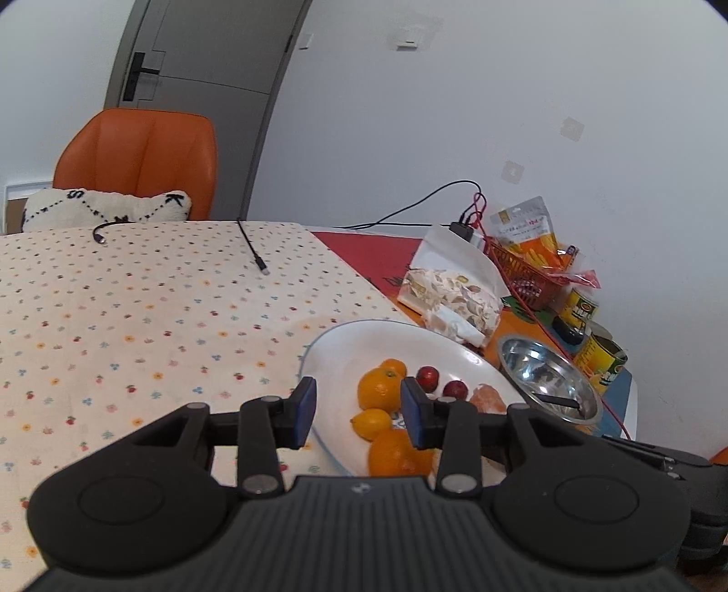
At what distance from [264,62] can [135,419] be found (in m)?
1.786

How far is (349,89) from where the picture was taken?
3.744 feet

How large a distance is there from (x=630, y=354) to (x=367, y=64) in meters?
1.278

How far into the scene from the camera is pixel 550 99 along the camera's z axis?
0.645m

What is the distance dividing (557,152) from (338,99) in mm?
897

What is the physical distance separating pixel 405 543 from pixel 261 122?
6.203ft

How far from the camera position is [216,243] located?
0.449 meters

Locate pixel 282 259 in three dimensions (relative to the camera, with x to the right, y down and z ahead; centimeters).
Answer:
(-11.1, -6.3, 46.8)

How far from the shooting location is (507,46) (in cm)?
68.4

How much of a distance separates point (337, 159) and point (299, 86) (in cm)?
54.6

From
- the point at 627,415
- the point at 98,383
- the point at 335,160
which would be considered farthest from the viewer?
the point at 335,160

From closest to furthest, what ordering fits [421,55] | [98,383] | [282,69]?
[98,383]
[421,55]
[282,69]

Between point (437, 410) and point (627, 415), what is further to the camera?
point (627, 415)

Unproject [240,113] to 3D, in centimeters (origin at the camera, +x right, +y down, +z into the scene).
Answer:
(-61.6, -97.5, 145.2)

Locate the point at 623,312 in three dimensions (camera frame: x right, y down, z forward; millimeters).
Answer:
(599, 19, 600)

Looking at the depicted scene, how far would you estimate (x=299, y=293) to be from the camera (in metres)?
0.400

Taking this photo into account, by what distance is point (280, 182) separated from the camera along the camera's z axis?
1525mm

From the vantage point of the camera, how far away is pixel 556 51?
23.22 inches

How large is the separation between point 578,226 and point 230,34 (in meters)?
1.660

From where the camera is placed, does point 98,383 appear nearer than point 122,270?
Yes

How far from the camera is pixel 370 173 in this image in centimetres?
111.6

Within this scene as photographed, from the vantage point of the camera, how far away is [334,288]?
17.27 inches

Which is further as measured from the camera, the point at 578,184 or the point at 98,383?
the point at 578,184
